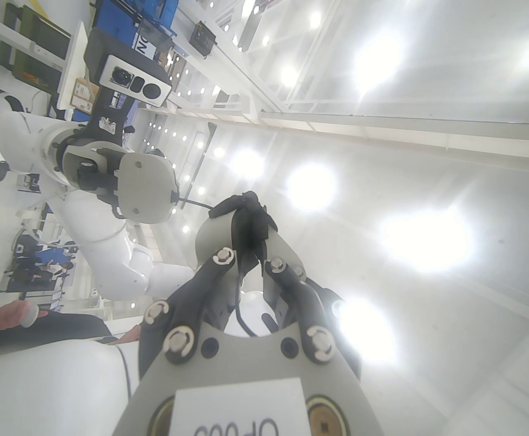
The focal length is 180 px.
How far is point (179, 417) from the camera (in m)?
0.043
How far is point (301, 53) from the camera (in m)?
4.882
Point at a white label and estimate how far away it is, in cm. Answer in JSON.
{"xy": [270, 408], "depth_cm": 4.4}
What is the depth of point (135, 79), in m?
0.174
